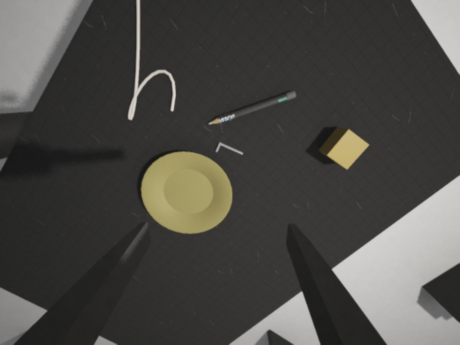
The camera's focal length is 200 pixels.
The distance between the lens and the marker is 32.9 centimeters.
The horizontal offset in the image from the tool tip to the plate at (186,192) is 8.1 centimeters left.
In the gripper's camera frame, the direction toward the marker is up.
